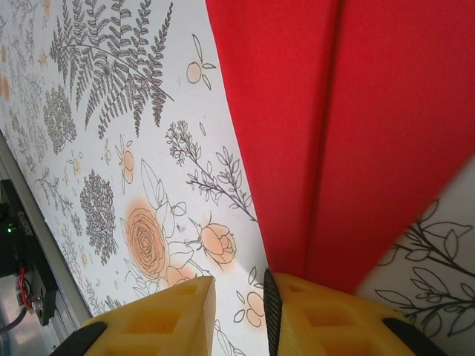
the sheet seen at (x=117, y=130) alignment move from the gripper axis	left: 67 millimeters / up: 29 millimeters
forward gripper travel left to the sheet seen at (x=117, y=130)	84 millimeters
